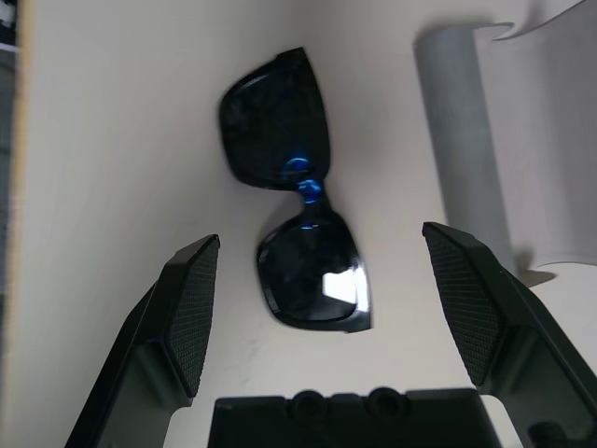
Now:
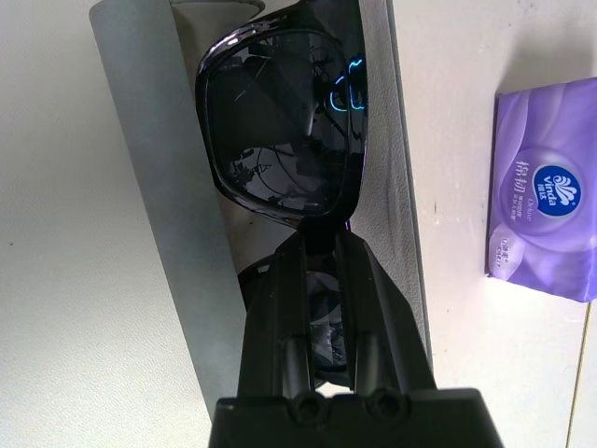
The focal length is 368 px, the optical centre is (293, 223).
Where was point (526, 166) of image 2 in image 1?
out of view
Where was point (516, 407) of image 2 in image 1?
out of view
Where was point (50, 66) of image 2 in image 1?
[398, 84]
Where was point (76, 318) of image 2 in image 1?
[402, 233]
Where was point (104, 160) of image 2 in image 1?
[420, 137]
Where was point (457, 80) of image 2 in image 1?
out of view
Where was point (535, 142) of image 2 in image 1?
out of view
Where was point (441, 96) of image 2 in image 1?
out of view
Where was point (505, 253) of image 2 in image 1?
out of view
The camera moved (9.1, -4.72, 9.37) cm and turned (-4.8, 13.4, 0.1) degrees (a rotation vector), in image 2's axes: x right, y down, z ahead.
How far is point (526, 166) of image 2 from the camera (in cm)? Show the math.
Match in image 1: out of view, so can't triangulate
Depth ≈ 20.7 cm
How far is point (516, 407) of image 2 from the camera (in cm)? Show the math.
Match in image 1: out of view, so can't triangulate
Depth ≈ 27.9 cm
